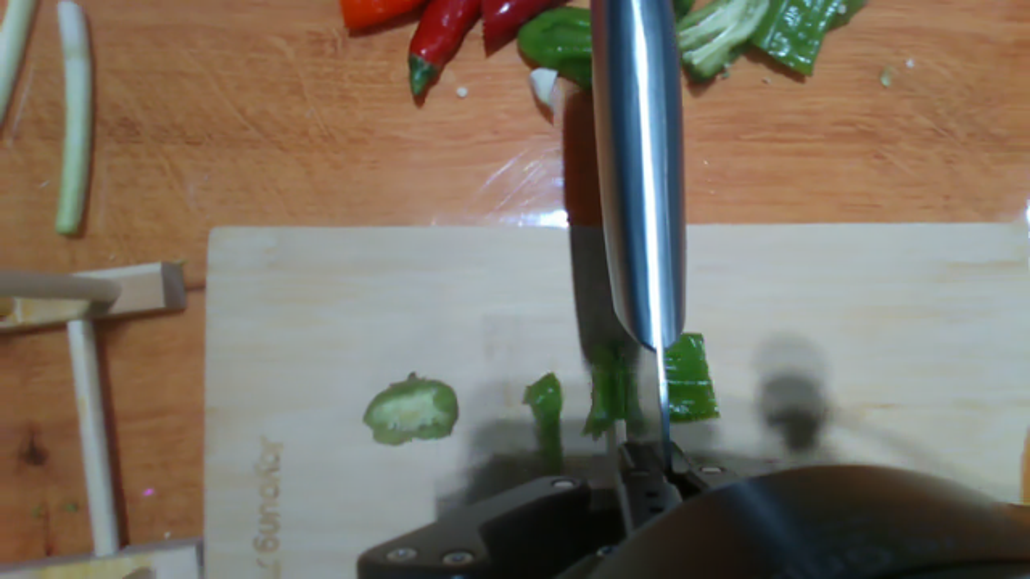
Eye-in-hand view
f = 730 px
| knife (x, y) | 639,161 |
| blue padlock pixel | not in the image |
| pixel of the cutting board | 324,322 |
